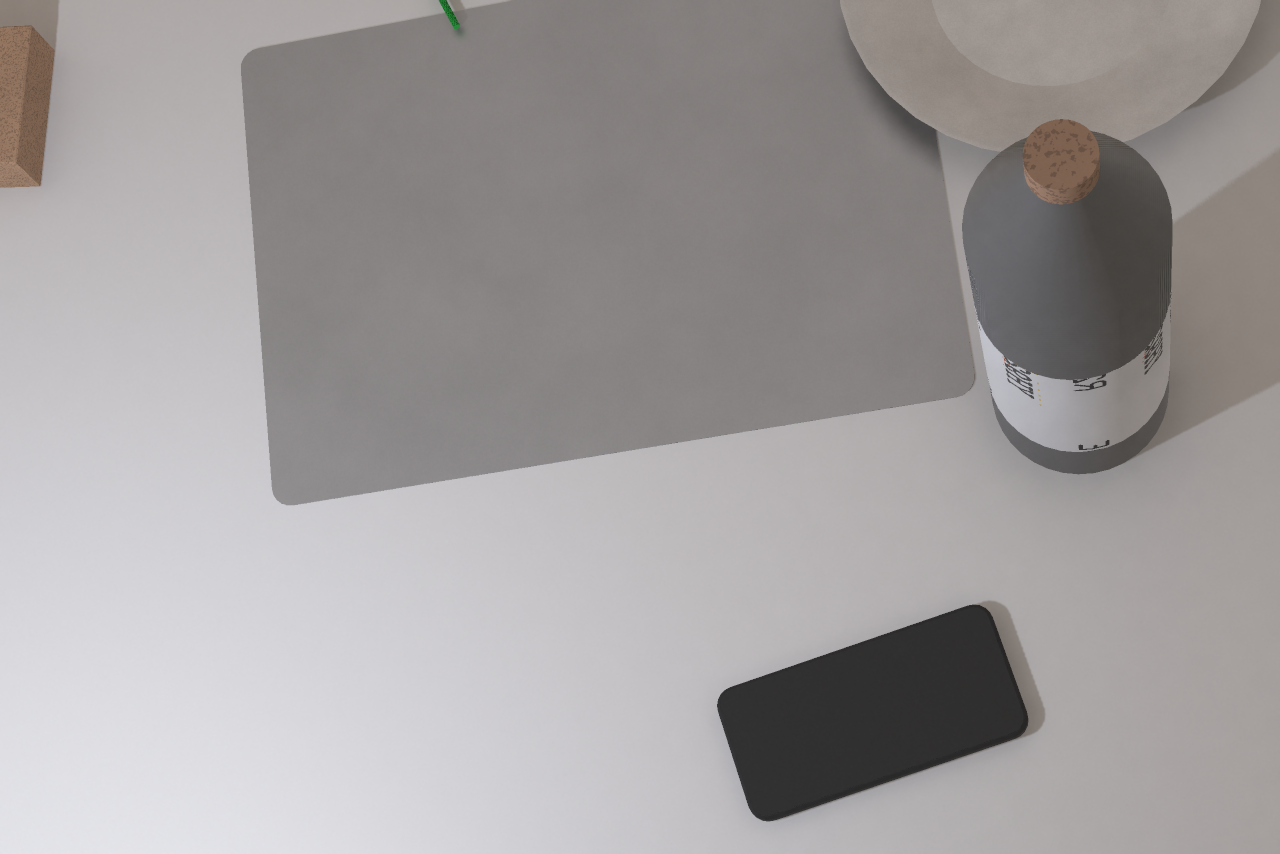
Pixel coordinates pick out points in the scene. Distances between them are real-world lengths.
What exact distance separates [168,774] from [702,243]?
39.0 cm

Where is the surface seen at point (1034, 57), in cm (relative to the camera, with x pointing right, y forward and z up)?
(20.6, 141.5, 19.3)

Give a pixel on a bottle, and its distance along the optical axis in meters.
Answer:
[1072, 295], 1.121 meters

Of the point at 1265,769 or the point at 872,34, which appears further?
the point at 872,34

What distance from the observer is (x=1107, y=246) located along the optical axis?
1.11 meters

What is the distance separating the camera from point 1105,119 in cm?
138.5

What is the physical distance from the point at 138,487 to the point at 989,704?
464 millimetres

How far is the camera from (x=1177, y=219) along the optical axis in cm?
138.1

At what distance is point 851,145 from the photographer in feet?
4.67

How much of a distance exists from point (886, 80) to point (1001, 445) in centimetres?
20.1

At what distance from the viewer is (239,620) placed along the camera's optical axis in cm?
140.9

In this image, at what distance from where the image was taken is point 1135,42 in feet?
4.62

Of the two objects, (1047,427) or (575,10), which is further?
(575,10)

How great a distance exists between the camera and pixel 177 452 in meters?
1.44

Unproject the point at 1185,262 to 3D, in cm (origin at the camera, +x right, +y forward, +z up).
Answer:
(27.6, 137.4, 8.3)

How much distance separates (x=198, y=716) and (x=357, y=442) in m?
0.16

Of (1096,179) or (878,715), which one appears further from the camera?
(878,715)

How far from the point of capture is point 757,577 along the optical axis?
1366mm
